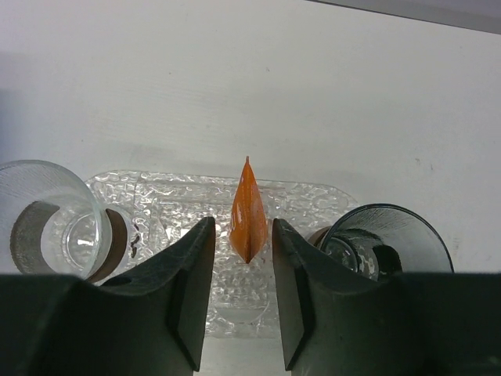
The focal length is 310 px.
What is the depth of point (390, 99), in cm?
32.5
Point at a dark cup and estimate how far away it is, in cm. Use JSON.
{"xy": [383, 239], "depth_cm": 22.0}
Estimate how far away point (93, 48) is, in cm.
30.5
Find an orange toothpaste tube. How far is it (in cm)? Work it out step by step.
Location: (249, 212)
Edge pixels: (232, 209), (263, 209)
Size in pixels = 263 − 232 = 31 px
Real size ≈ 1.4 cm
Depth = focal length × real size / size in pixels = 310 × 1.4 / 31 = 14.0 cm
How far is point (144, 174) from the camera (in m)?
0.285
